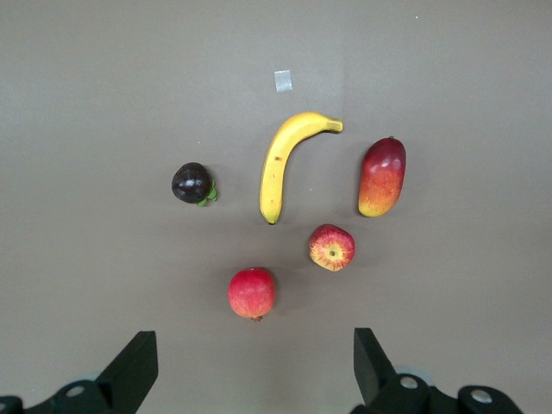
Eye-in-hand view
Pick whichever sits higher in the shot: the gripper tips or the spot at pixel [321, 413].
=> The gripper tips
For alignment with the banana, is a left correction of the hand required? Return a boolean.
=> False
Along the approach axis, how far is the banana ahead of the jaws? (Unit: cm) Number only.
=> 34.5
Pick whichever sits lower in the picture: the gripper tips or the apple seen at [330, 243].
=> The gripper tips
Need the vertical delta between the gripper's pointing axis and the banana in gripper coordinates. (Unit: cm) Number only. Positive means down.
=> -15.9
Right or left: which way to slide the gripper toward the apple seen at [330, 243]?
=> right
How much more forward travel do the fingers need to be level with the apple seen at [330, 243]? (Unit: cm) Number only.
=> 33.0
